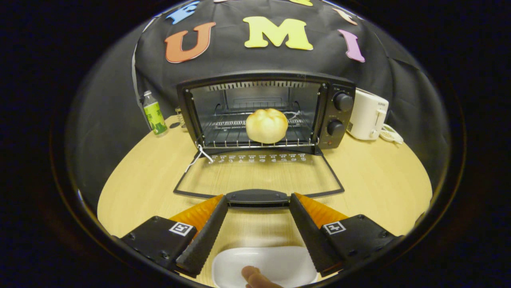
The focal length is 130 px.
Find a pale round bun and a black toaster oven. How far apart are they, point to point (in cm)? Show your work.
Pale round bun: pixel (266, 125), depth ≈ 19.6 cm
Black toaster oven: pixel (310, 79), depth ≈ 16.9 cm
Gap in the image plane ≈ 11.4 cm
Depth gap = 19.6 - 16.9 = 2.7 cm
Distance = sqrt(gap in the image plane^2 + depth gap^2) = sqrt(11.4^2 + 2.7^2) = 11.7 cm
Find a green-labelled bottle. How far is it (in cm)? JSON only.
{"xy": [154, 114], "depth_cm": 33.6}
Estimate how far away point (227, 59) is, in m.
0.453
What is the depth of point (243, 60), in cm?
45.8
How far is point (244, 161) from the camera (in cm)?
27.9
